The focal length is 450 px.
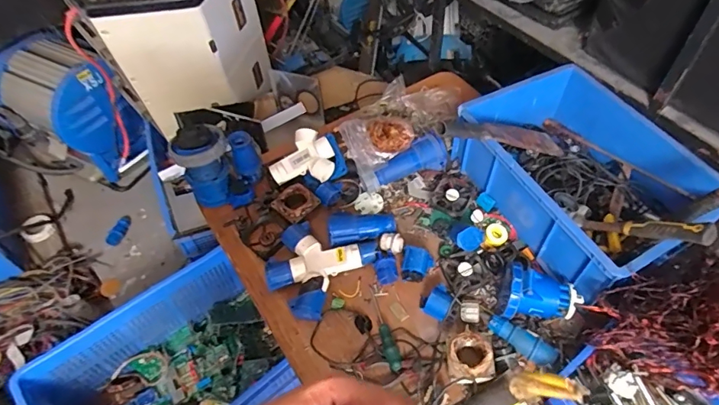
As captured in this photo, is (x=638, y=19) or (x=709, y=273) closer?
(x=709, y=273)

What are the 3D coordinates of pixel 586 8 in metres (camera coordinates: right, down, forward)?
(0.613, -0.524, 1.128)

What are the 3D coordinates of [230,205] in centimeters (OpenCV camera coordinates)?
(-29.1, 0.7, 106.3)

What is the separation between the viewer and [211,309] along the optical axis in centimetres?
154.5

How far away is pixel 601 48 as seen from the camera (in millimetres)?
1025

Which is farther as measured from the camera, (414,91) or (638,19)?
(414,91)

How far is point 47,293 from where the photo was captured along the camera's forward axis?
1686 millimetres

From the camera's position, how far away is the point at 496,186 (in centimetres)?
98.0

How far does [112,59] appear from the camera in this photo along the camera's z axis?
4.514 ft

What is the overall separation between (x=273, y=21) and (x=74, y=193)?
1066 millimetres

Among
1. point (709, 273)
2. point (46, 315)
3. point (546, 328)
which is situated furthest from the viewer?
point (46, 315)

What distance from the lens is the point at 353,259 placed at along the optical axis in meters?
0.93

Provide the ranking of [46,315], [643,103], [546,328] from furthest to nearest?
[46,315] → [643,103] → [546,328]

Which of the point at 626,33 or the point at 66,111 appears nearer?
the point at 626,33

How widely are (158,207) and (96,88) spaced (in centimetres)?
50.0

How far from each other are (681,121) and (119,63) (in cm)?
149.2

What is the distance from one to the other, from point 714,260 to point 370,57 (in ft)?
5.00

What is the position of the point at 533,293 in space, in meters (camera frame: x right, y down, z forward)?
(0.319, 0.166, 0.796)

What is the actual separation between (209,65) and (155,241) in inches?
30.63

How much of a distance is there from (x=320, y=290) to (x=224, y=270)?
68.3 cm

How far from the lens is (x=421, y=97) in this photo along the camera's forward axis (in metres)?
1.22

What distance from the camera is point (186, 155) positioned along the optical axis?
0.94 metres

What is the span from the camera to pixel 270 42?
194.9cm
